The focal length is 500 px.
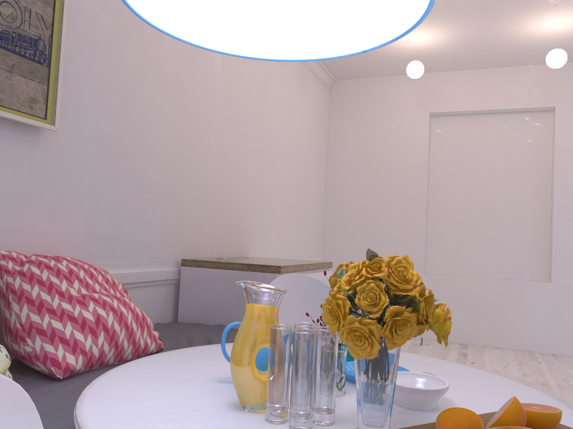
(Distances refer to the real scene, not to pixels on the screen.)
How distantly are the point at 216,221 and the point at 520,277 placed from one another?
3.43 m

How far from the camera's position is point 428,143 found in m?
5.51

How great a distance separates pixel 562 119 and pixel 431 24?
70.9 inches

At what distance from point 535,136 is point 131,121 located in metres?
4.30

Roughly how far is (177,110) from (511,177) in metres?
3.79

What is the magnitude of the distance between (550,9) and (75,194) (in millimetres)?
3818

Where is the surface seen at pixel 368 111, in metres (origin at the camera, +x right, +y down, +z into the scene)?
(0.95, -1.19, 5.74)

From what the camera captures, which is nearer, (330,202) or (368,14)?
(368,14)

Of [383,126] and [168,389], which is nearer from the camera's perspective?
[168,389]

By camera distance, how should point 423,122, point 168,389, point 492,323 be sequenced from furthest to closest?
1. point 423,122
2. point 492,323
3. point 168,389

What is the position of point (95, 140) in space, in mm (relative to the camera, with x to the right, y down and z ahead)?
(-917, -357, 2387)

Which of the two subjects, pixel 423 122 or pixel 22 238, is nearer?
pixel 22 238

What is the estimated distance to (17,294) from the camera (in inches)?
68.4

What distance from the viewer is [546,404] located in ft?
3.86

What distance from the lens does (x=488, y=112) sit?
17.6 feet

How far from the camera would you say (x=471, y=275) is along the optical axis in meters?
5.33

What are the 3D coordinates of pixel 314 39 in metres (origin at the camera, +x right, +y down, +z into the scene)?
(0.07, -0.41, 1.15)

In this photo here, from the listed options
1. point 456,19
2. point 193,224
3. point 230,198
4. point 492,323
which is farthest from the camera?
point 492,323

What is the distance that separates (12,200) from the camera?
1972 millimetres

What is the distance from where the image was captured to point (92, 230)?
7.82 feet

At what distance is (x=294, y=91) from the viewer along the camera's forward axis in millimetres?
4814

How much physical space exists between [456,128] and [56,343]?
487 cm

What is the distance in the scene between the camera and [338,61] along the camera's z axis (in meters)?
5.32
